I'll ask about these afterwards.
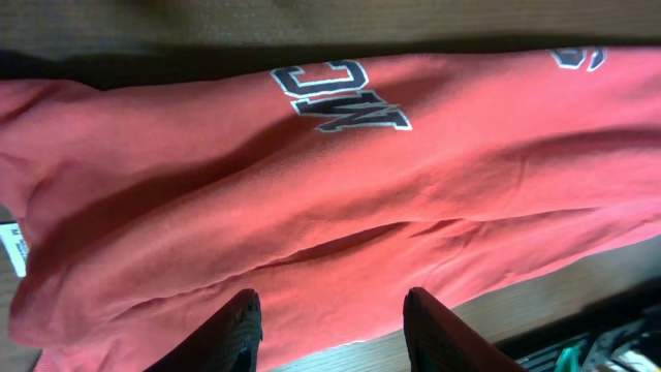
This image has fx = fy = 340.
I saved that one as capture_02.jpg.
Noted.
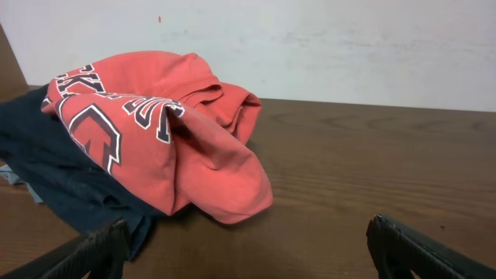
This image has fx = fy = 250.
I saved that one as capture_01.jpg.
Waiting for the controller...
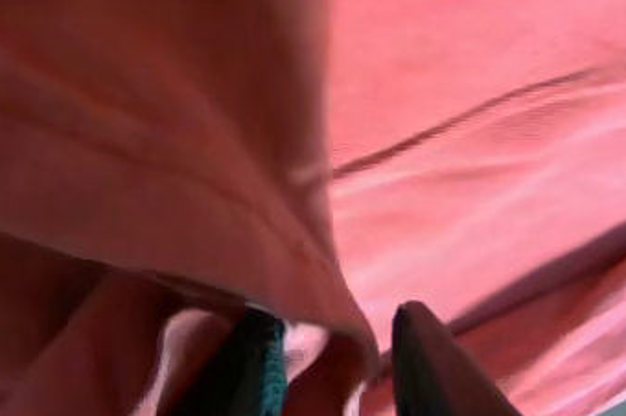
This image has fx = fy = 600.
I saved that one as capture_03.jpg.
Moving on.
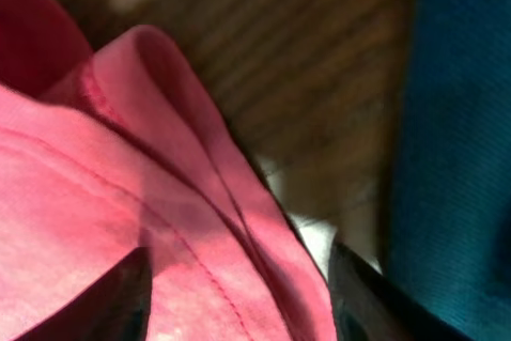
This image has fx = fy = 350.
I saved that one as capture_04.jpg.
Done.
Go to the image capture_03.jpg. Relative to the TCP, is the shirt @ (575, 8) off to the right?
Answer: yes
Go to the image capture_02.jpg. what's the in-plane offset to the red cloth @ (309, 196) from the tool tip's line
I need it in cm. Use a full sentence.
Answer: For a straight-on approach to the red cloth @ (309, 196), shift the end effector 0.9 centimetres left and 0.8 centimetres up.
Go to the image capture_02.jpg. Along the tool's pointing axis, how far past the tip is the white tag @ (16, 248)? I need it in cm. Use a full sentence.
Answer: The fingertips would draw level with the white tag @ (16, 248) after a forward move of 6.3 centimetres.
